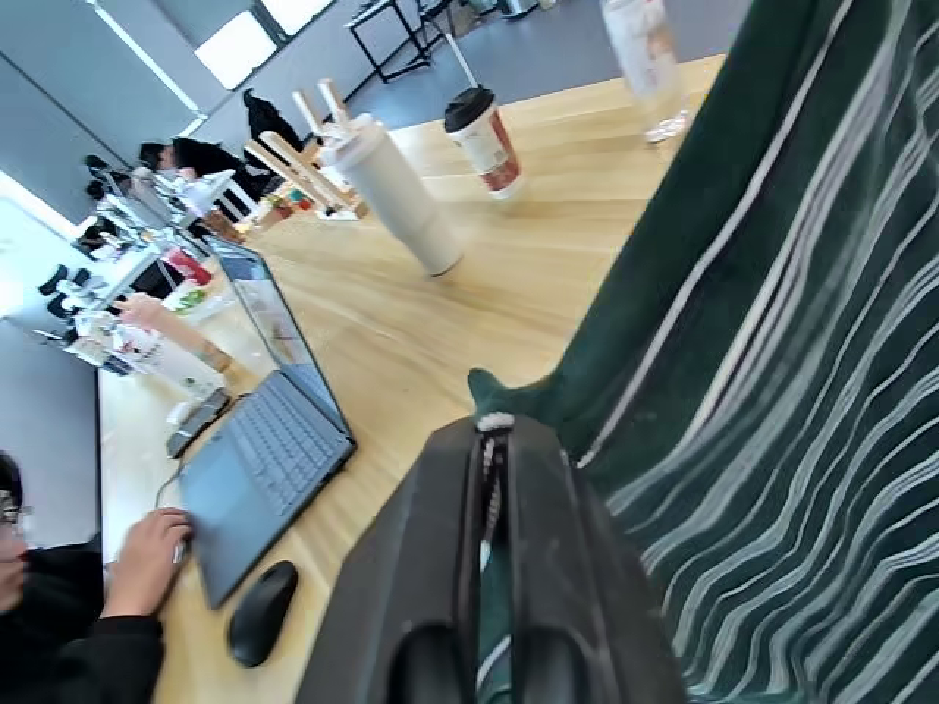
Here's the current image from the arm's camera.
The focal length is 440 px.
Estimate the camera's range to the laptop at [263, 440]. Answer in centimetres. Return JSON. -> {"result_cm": 64.0}
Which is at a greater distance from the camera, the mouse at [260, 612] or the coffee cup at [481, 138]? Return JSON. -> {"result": "coffee cup"}
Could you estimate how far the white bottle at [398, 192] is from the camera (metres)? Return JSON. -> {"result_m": 0.573}
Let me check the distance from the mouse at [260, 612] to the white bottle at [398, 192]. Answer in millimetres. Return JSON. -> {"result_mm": 502}
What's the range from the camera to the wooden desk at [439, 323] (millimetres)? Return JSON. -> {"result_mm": 590}
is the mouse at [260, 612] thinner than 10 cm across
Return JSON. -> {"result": true}
